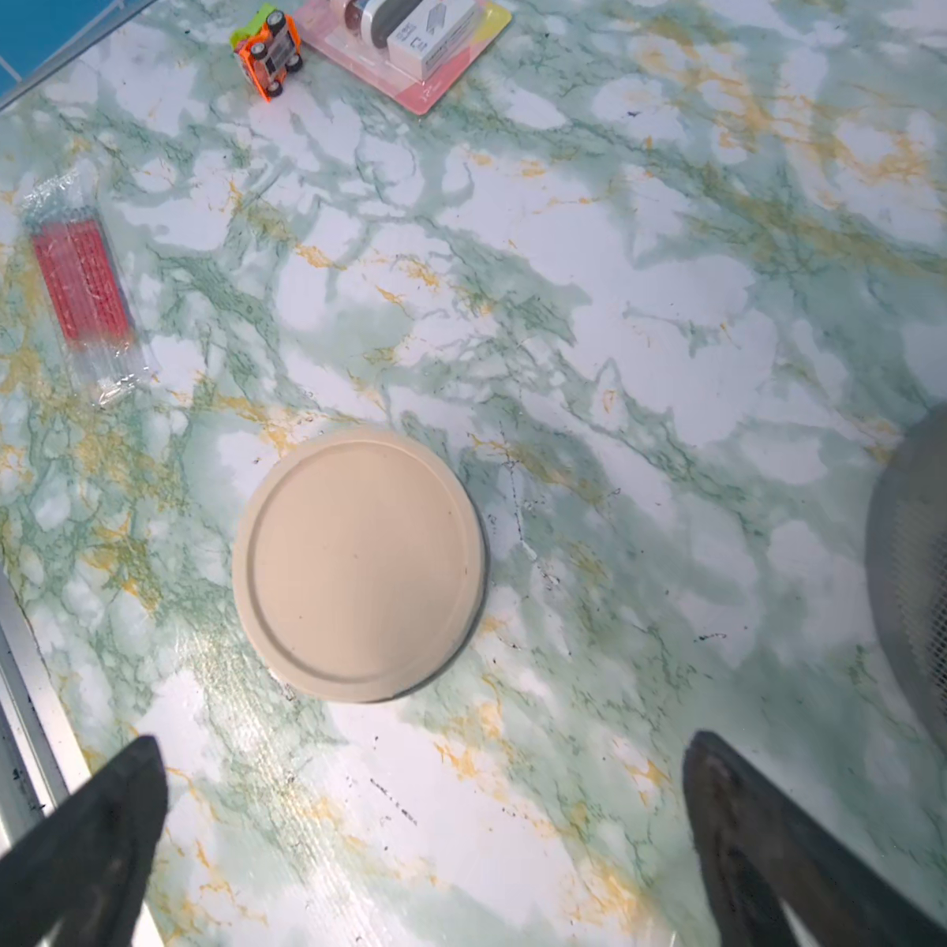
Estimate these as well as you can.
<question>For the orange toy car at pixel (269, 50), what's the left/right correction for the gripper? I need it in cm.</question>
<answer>10 cm left, more or less.</answer>
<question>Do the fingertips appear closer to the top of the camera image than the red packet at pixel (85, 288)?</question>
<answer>No.</answer>
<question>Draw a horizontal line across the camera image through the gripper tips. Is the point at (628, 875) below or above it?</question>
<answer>In the camera image, the point at (628, 875) is below the gripper tips.</answer>
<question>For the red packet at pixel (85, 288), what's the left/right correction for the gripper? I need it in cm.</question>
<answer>21 cm left, more or less.</answer>
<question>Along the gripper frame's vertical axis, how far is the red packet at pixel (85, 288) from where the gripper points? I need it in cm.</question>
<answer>Go 3 cm up.</answer>
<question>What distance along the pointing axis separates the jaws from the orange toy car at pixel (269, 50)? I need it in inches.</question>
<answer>About 14 in.</answer>
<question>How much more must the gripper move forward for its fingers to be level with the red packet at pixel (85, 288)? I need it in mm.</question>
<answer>About 288 mm along the axis.</answer>
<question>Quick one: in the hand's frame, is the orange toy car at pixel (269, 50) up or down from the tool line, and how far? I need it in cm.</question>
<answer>Shift 16 cm up.</answer>
